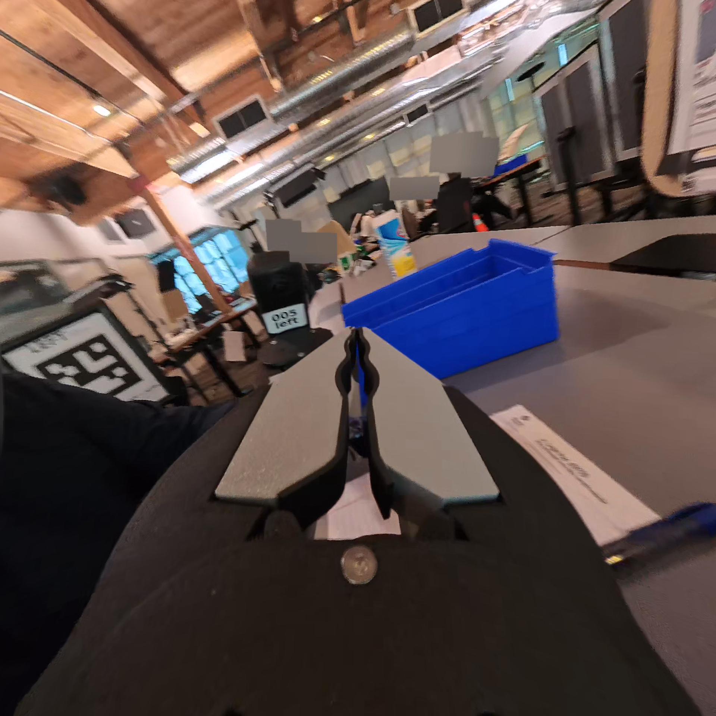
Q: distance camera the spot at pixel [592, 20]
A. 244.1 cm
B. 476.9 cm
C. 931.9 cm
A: B. 476.9 cm
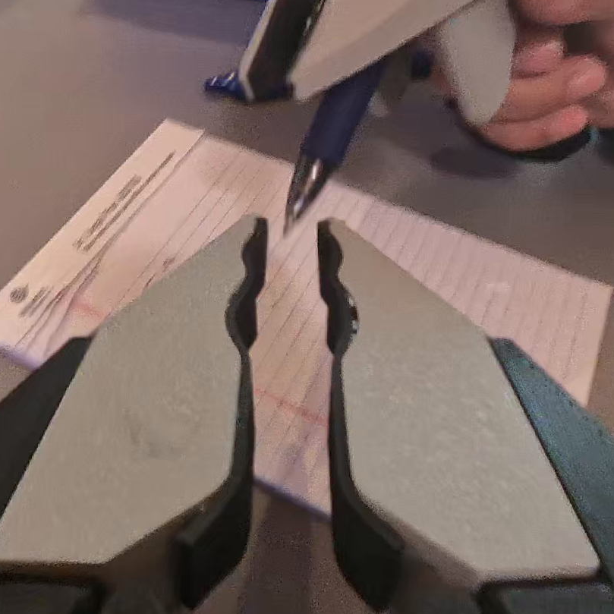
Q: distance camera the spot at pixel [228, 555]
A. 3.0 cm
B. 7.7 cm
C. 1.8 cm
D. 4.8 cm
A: B. 7.7 cm
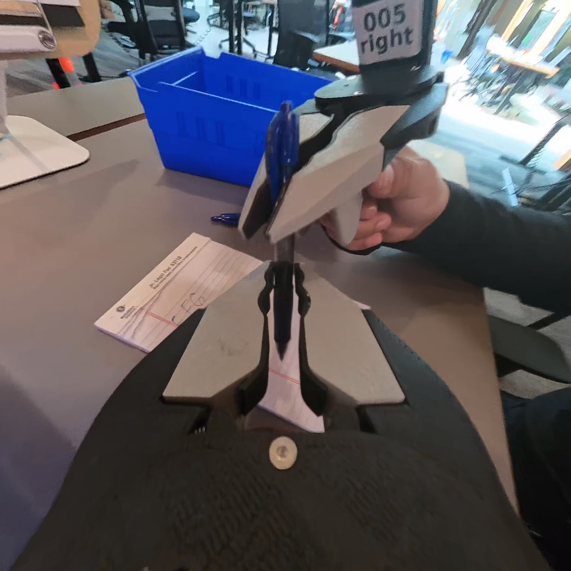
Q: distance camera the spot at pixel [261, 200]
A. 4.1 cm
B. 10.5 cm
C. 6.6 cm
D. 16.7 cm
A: B. 10.5 cm
